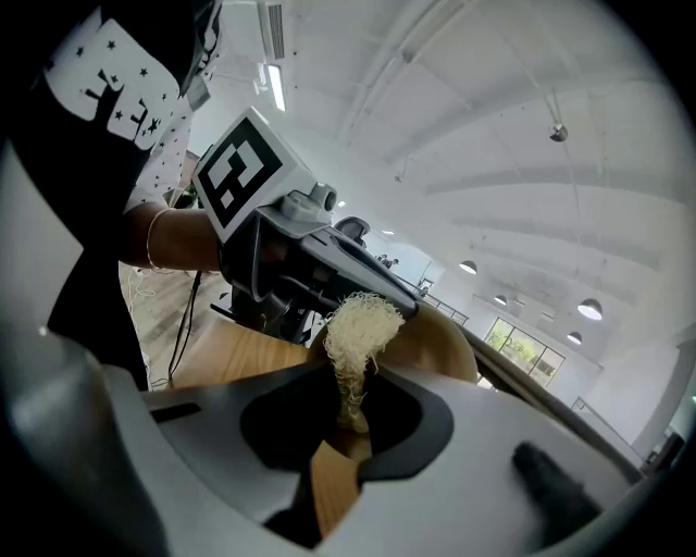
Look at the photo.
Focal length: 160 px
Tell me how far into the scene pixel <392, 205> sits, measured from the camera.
4663 mm

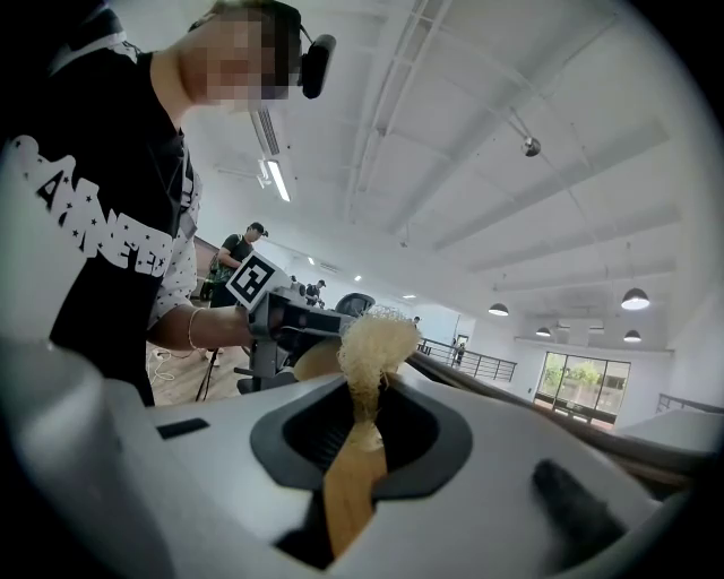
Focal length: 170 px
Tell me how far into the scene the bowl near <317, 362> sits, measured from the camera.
167 mm

